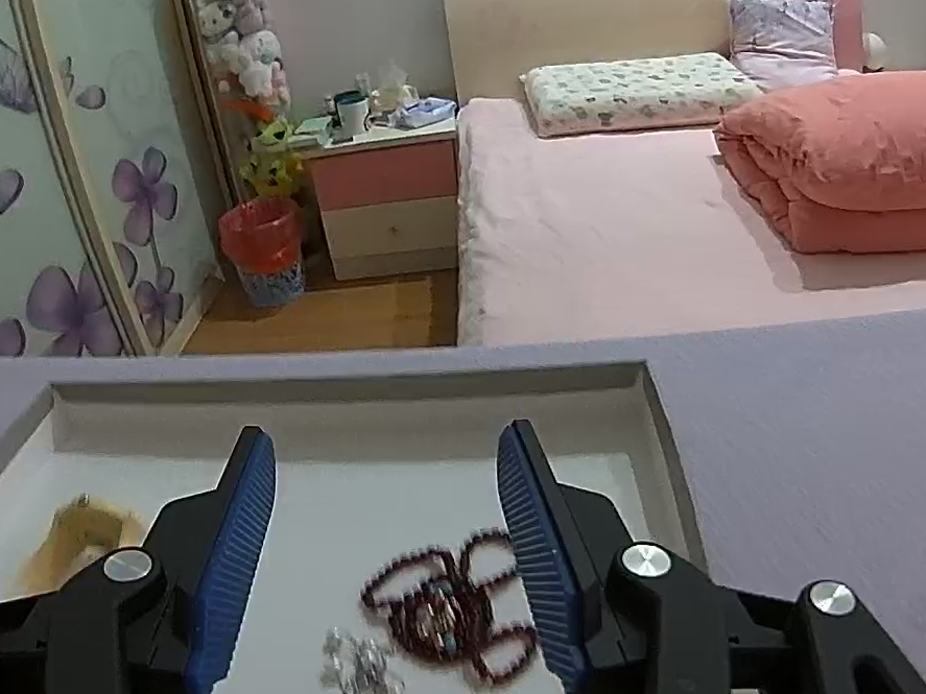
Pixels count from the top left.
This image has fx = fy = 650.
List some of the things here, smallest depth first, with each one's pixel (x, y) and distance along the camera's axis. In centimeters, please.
- dark red bead bracelet: [446, 619]; 20.6 cm
- yellow object: [86, 529]; 23.8 cm
- pillow: [697, 89]; 153.0 cm
- red trash bin: [262, 237]; 191.6 cm
- nightstand: [386, 197]; 192.8 cm
- yellow object: [267, 175]; 208.2 cm

